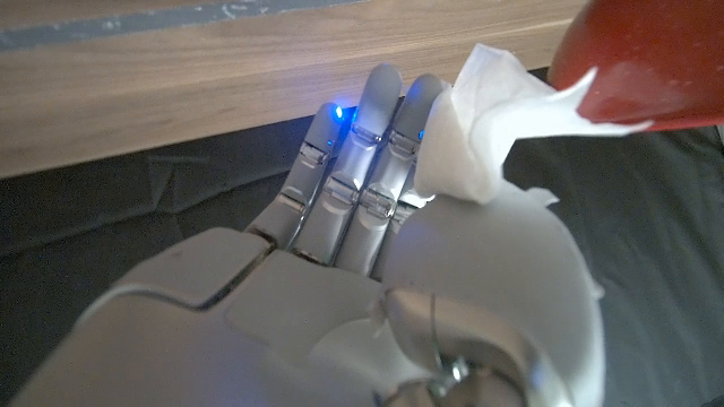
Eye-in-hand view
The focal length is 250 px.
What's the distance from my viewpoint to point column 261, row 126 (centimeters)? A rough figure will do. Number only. 43
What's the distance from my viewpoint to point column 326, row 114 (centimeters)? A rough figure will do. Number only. 12
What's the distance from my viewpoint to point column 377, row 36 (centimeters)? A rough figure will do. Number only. 27
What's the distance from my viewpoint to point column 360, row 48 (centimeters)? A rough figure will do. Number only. 28
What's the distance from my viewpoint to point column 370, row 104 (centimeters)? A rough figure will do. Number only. 11
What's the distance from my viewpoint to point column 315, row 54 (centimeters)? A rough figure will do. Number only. 27
